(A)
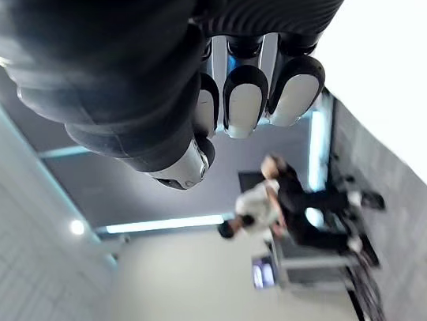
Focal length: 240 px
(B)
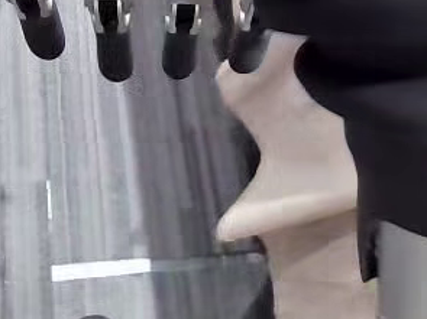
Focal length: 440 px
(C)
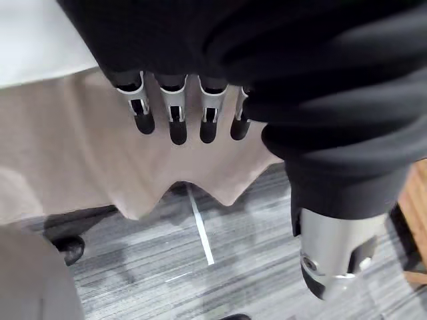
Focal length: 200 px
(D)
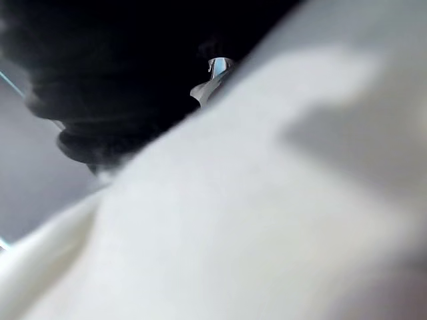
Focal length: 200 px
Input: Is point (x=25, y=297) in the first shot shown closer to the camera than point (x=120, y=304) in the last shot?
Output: No.
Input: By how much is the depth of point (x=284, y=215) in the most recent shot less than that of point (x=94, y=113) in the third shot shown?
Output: 0.12 m.
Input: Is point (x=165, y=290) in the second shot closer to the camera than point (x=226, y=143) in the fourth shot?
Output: No.
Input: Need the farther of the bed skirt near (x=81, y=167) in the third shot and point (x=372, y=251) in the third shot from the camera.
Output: The bed skirt near (x=81, y=167) in the third shot.
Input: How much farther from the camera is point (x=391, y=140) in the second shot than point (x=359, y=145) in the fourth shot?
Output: 0.03 m.
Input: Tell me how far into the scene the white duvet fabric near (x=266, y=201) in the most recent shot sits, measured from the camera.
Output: About 0.04 m.
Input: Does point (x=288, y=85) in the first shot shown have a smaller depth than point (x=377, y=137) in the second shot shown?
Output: No.
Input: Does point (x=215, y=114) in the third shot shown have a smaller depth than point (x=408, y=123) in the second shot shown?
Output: No.
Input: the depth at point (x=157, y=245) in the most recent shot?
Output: About 0.04 m.
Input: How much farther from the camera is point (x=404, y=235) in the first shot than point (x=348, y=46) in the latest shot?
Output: 1.29 m.
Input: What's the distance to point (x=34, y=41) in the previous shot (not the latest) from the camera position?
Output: About 0.12 m.
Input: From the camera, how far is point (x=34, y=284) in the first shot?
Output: About 2.07 m.
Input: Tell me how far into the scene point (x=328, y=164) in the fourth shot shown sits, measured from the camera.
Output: About 0.03 m.
